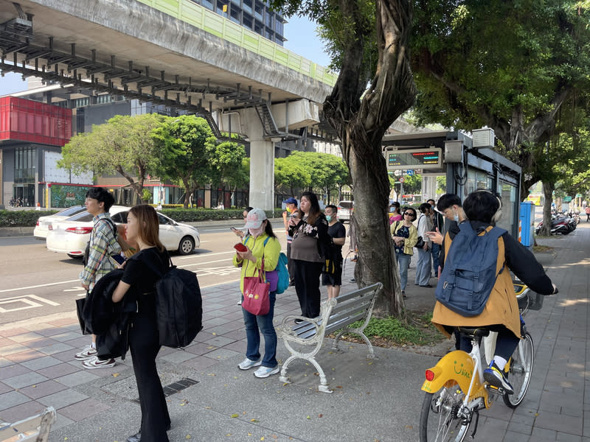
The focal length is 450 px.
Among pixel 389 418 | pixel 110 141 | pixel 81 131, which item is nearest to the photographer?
pixel 389 418

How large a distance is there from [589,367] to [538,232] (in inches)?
1017

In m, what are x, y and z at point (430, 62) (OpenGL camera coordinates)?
(3.60, 4.21, -12.00)

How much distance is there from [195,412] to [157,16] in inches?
751

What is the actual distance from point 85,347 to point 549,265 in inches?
518

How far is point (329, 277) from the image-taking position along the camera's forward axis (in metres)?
6.94

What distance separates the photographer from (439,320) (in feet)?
10.4

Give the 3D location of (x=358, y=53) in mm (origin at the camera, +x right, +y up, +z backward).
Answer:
(889, 2337, -6277)

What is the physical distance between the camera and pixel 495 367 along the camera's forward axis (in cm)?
314

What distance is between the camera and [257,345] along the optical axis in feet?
15.2

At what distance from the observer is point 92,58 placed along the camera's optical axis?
788 inches

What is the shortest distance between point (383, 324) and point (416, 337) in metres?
0.44

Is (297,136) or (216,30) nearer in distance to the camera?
(216,30)

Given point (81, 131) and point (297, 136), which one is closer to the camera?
point (297, 136)

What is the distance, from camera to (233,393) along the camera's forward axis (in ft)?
13.1

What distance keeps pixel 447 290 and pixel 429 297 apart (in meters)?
5.71

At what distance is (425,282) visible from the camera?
9688mm

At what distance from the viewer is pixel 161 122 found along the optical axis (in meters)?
30.3

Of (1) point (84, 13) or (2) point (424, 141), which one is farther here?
(1) point (84, 13)

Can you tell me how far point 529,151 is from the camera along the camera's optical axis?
13594mm

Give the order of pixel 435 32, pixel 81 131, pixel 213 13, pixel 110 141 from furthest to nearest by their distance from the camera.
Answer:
pixel 81 131 > pixel 110 141 > pixel 213 13 > pixel 435 32

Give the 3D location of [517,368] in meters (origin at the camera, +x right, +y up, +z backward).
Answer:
(1.85, -1.23, -3.75)

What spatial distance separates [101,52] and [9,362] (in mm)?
19126
